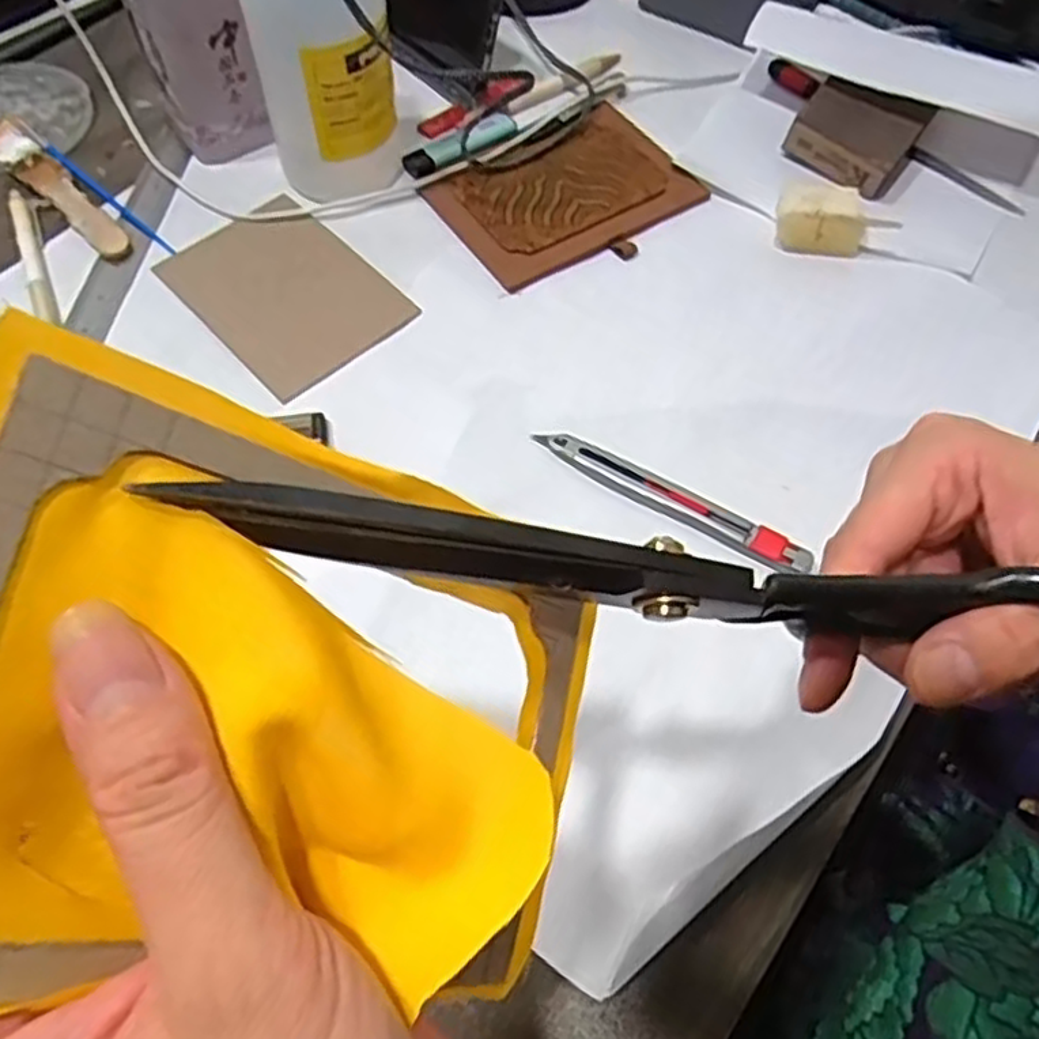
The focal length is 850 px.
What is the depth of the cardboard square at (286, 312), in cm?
50.6
